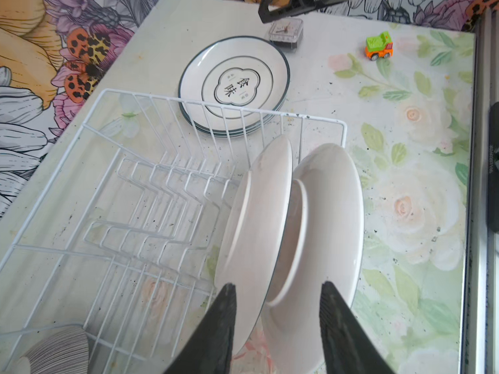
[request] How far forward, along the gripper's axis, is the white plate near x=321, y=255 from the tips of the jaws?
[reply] ~5.2 centimeters
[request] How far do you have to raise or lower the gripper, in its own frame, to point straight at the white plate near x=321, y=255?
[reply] 3.1 centimeters down
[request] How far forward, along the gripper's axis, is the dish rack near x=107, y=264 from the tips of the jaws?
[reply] ~18.1 centimeters
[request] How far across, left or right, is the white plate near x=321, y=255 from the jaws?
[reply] 3.1 centimeters to the right
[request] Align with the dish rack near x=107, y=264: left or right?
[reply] left
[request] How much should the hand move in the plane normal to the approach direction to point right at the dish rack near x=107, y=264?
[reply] 25.4 centimeters to the left, then 18.1 centimeters down
